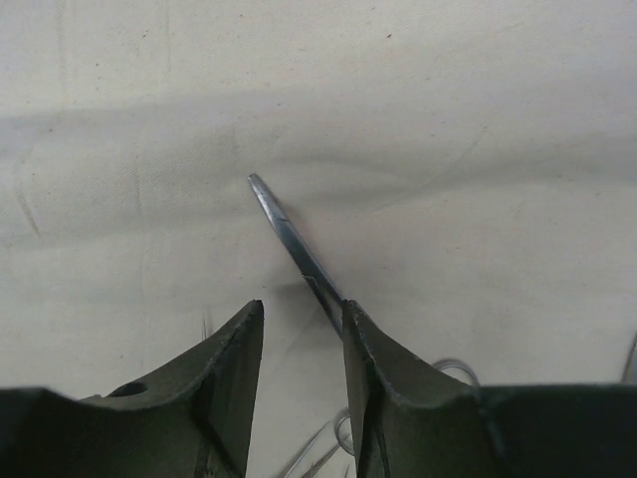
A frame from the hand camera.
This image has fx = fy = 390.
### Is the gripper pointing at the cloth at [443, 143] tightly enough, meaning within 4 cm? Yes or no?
No

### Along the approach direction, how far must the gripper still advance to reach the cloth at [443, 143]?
0.043 m

